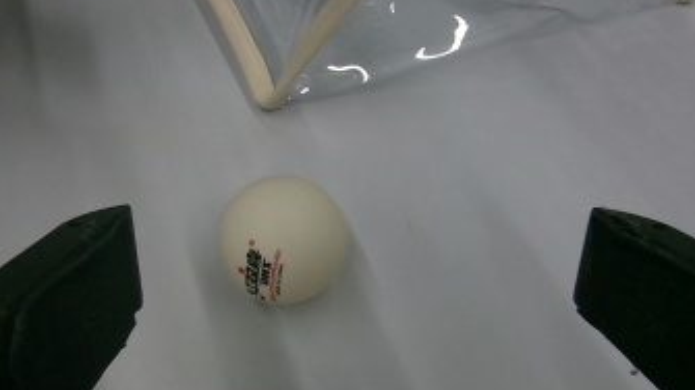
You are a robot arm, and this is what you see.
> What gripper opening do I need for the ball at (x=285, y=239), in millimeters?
38 millimeters
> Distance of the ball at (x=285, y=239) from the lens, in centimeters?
12.3 centimeters
